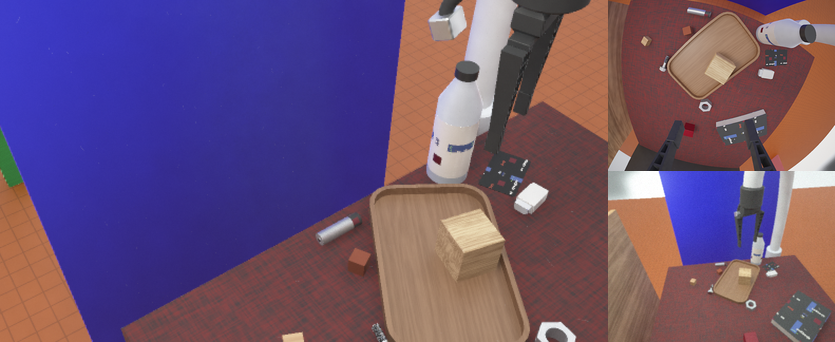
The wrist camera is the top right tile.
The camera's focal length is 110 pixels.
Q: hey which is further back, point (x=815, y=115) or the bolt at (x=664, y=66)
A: Point (x=815, y=115), it's more distant.
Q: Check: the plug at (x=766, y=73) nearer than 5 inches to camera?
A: No
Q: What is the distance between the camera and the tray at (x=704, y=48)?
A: About 28.9 centimeters.
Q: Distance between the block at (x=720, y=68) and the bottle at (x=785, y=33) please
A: ~16.6 centimeters
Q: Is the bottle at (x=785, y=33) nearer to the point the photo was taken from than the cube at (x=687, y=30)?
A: Yes
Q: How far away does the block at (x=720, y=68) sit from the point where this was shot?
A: Close to 25.2 centimeters.
